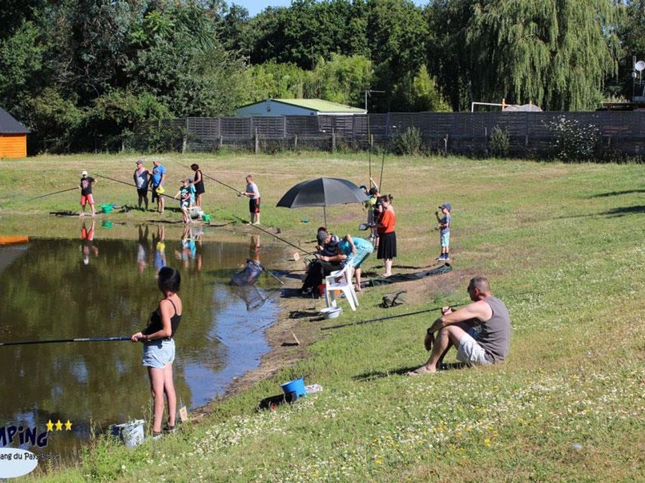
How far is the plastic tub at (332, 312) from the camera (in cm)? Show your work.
Edges: (320, 313), (341, 310)
True size ≈ 38.8 cm
Size in pixels = sqrt((341 - 320)^2 + (313 - 310)^2) = 21 px
Focal length ≈ 890 px
Distance from the camera = focal length * true size / size in pixels = 890 * 38.8 / 21 = 1644.4 cm
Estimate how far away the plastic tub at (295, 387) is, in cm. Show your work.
Edges: (283, 393), (305, 385)
True size ≈ 27.4 cm
Size in pixels = sqrt((305 - 283)^2 + (393 - 385)^2) = 23 px
Distance from the camera = focal length * true size / size in pixels = 890 * 27.4 / 23 = 1060.3 cm
